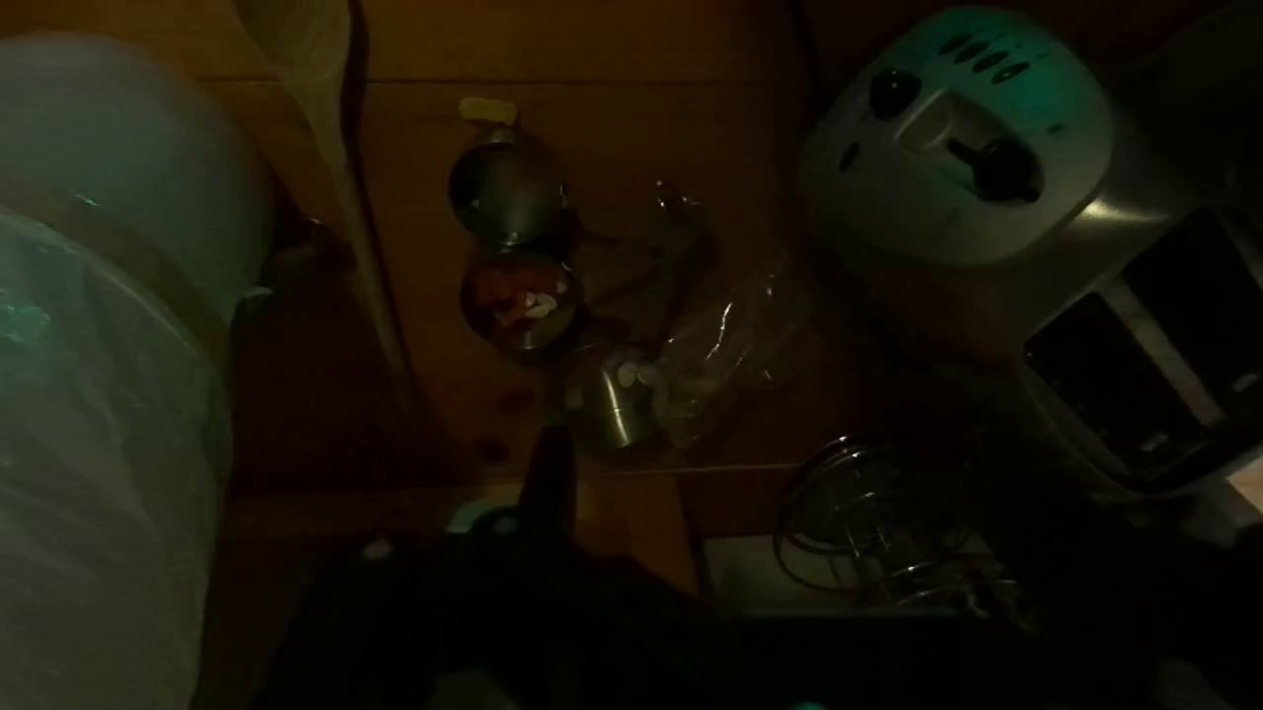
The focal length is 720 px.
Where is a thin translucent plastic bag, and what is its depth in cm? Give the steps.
Location: (725, 348)
Opposite edges: (653, 407), (808, 300)
Apparent span = √((808 - 653)² + (407 - 300)²) = 188 px
Physical span ≈ 12.9 cm
Distance = focal length · physical span / apparent span = 720 · 12.9 / 188 = 49.4 cm
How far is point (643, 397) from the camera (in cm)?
51.4
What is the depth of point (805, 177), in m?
0.43
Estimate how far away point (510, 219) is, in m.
0.43
